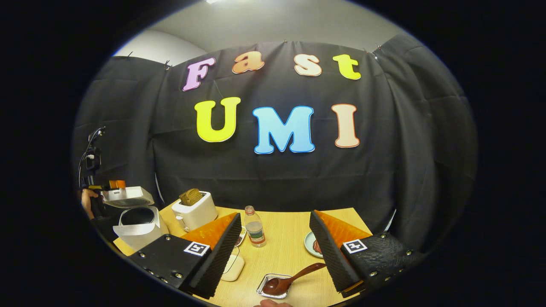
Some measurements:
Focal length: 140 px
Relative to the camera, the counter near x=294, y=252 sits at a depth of thirty-seven centimetres.
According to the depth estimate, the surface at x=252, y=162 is seventy-five centimetres from the camera.
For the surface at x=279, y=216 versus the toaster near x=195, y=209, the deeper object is the surface at x=279, y=216.
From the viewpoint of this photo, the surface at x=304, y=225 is fifty-two centimetres away.
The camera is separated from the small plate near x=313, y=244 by thirty-eight centimetres.
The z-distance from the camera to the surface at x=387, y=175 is sixty-seven centimetres.
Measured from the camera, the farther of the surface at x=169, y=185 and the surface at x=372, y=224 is the surface at x=169, y=185.
